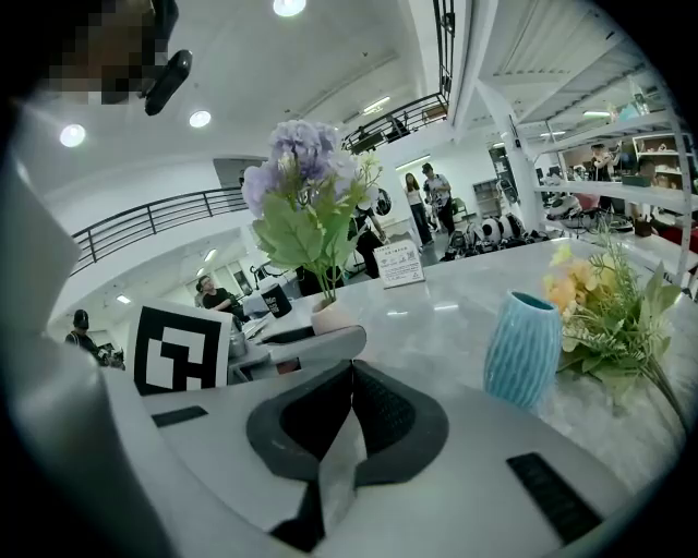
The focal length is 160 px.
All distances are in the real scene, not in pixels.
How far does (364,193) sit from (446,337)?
0.225 meters

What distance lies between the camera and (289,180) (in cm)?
12.0

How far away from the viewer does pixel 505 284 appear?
25.3 centimetres

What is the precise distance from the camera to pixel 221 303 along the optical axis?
2175 mm

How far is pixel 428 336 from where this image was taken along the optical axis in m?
0.242

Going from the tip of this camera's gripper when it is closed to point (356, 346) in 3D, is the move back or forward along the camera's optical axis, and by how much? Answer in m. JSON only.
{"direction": "forward", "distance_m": 0.049}

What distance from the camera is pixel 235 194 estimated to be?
4041mm

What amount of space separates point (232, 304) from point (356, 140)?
5380 millimetres

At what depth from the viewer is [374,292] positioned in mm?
475

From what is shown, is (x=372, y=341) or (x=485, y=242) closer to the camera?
(x=372, y=341)

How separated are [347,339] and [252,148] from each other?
22.515ft

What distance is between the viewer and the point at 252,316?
1599 mm

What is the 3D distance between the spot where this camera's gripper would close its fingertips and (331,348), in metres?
0.036

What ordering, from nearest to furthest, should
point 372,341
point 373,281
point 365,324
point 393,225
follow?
1. point 372,341
2. point 365,324
3. point 373,281
4. point 393,225

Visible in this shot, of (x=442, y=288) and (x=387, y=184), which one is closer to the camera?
(x=442, y=288)

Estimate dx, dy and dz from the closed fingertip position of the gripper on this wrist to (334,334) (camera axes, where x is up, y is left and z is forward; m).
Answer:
(0.005, 0.011, 0.042)

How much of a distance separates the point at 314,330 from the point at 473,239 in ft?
8.848

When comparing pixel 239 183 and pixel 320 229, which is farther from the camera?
pixel 239 183

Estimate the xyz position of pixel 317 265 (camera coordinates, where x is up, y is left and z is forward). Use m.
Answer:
(0.017, 0.036, 0.166)

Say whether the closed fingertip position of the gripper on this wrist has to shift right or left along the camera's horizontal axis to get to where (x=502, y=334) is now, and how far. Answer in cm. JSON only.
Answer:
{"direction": "right", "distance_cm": 9.8}

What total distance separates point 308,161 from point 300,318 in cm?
47.9

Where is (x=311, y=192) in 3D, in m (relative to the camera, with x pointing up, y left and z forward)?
(0.076, 0.036, 0.127)

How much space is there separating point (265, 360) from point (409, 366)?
0.182 metres

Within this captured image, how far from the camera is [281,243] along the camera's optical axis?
143 mm

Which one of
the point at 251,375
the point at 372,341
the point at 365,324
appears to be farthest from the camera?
the point at 365,324

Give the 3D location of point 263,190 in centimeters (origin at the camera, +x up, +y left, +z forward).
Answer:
(8.0, 7.8, 12.2)

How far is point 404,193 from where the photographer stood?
299.6 centimetres
